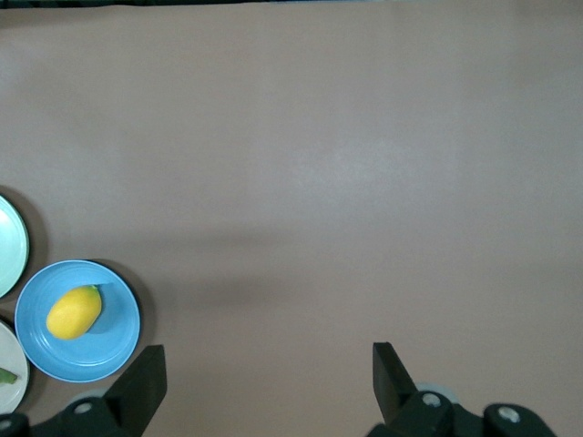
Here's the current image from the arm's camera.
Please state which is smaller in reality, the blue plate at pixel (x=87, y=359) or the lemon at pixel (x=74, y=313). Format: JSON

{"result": "lemon"}

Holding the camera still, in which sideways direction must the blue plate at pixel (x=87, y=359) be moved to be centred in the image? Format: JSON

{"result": "right"}

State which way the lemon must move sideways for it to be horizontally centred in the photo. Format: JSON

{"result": "right"}

